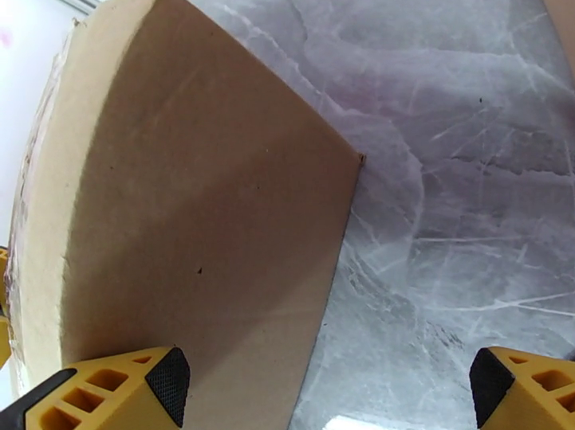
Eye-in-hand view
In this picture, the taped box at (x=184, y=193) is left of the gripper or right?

Left, judging by the image.

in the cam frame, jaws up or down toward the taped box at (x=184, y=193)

It has to go up to point at the taped box at (x=184, y=193).

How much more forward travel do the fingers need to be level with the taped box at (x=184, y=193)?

0.031m in the pointing direction.

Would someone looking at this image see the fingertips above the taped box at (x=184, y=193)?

No.

